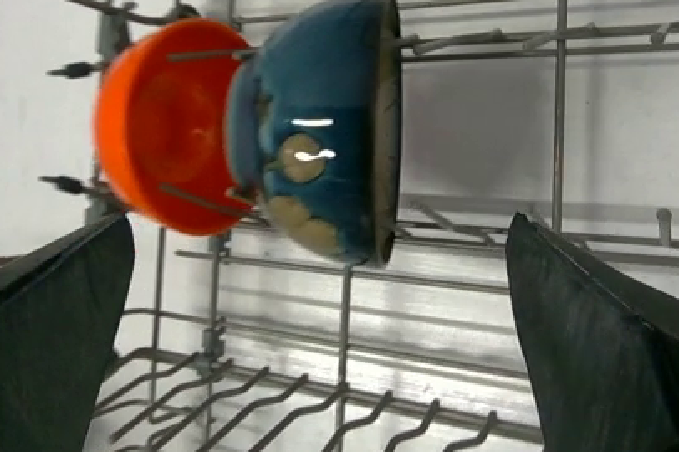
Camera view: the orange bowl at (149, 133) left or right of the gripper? left
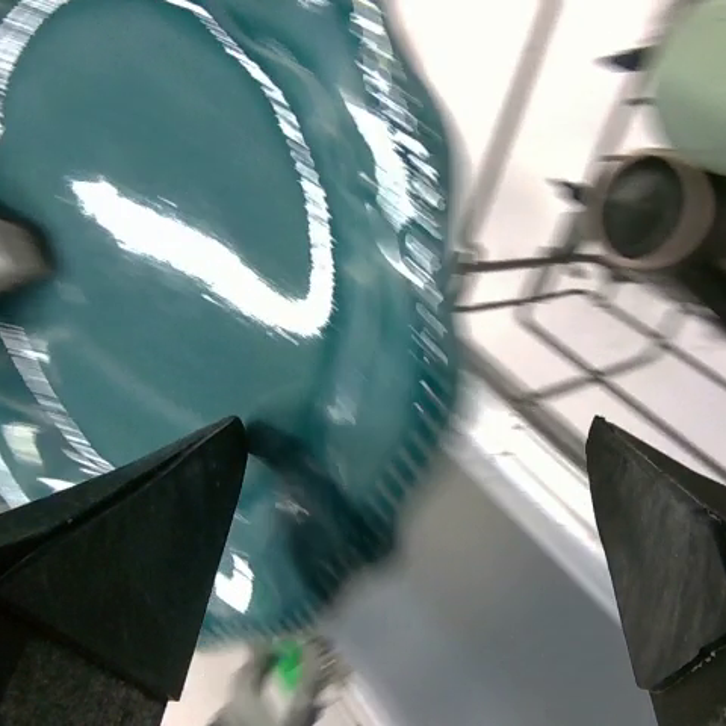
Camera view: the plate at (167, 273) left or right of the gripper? left
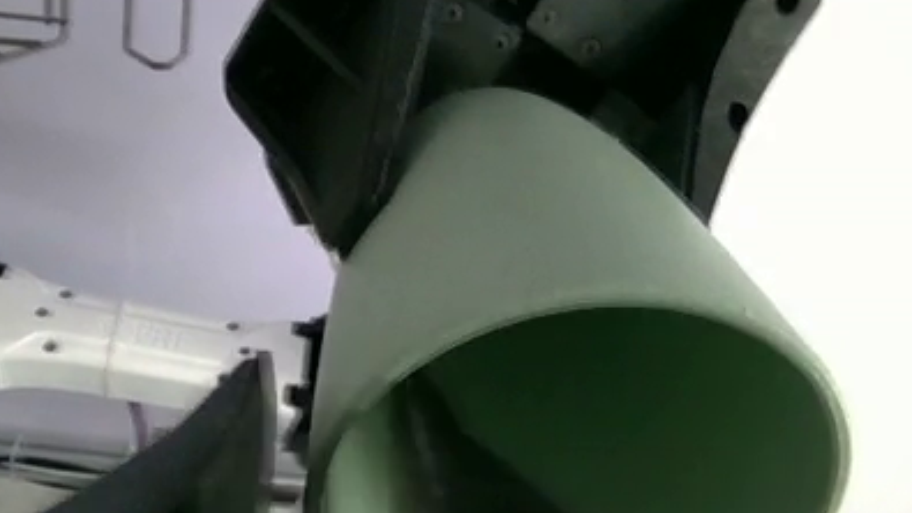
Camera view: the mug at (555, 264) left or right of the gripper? right
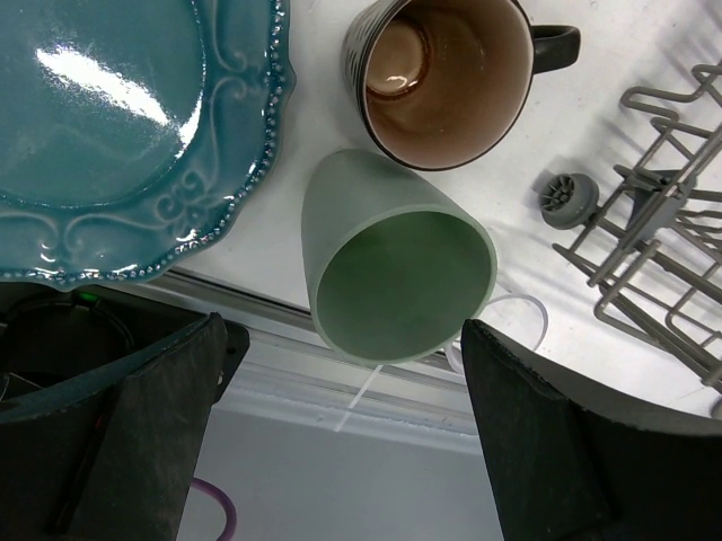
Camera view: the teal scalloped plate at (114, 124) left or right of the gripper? left
